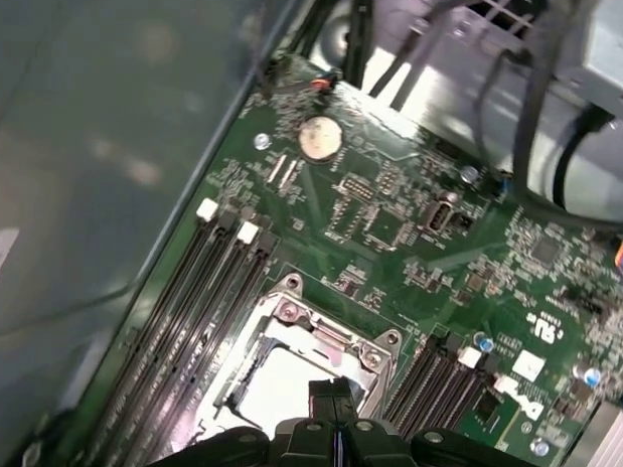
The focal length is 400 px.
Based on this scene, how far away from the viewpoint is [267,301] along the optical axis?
0.19 metres

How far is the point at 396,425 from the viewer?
0.634 feet

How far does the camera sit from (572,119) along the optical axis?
0.674 feet

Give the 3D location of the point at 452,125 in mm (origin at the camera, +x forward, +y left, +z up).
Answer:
(206, -72, 56)

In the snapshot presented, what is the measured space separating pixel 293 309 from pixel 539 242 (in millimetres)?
124

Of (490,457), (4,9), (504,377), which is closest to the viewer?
(4,9)

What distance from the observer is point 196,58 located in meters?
0.13

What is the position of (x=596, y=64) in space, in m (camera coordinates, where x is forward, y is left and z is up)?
(0.111, -0.079, 0.047)

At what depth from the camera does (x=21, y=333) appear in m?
0.12

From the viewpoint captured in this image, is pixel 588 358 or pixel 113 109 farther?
pixel 588 358

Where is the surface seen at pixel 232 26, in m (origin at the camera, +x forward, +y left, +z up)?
(0.142, 0.028, 0.074)

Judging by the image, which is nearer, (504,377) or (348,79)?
(504,377)

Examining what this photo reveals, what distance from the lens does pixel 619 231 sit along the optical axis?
18.5 cm

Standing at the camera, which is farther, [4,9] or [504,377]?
[504,377]

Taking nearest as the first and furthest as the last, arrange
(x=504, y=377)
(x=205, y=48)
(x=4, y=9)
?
(x=4, y=9) → (x=205, y=48) → (x=504, y=377)

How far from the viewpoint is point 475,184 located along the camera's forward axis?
0.635 feet

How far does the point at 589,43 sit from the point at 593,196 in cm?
12.3

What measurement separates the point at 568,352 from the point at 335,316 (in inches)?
4.61

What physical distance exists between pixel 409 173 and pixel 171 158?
0.11 metres

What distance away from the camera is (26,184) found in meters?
0.09

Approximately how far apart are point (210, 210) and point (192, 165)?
0.90 inches

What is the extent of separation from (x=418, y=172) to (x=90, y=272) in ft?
0.48

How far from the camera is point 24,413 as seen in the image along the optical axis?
151mm
